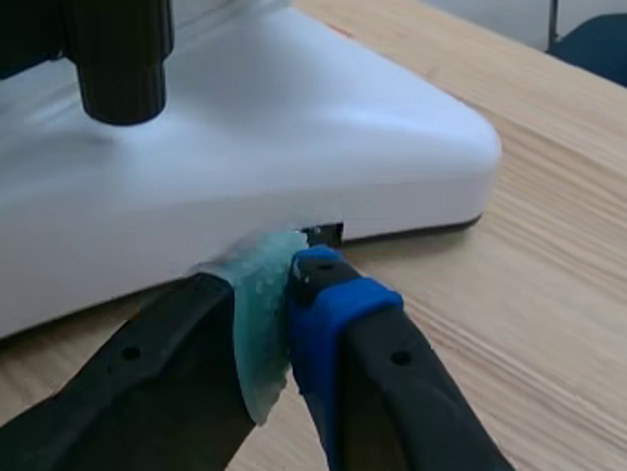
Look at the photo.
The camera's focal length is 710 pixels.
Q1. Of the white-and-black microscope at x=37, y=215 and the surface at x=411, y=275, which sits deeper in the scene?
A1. The surface at x=411, y=275.

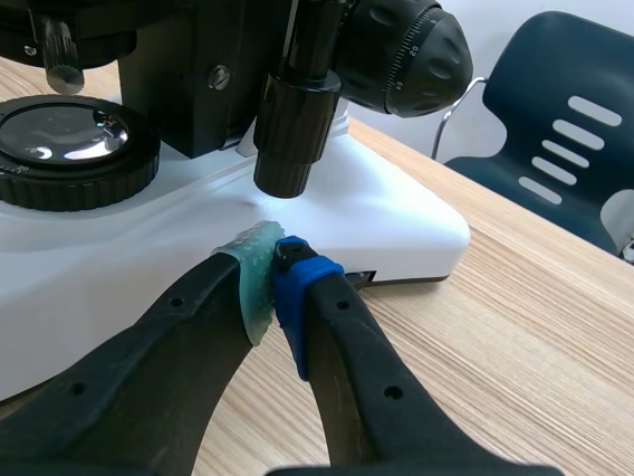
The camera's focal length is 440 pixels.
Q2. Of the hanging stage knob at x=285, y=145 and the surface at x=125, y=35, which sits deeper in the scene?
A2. The hanging stage knob at x=285, y=145.

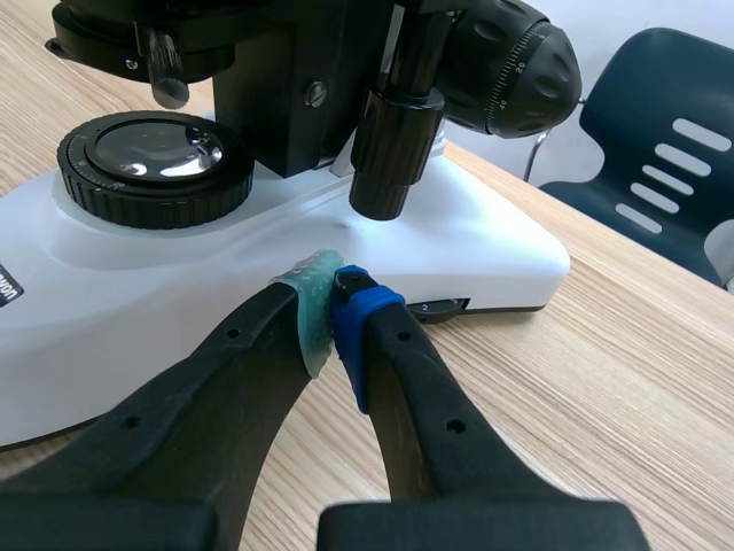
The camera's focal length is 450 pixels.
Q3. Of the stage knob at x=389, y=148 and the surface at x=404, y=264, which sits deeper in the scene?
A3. The surface at x=404, y=264.

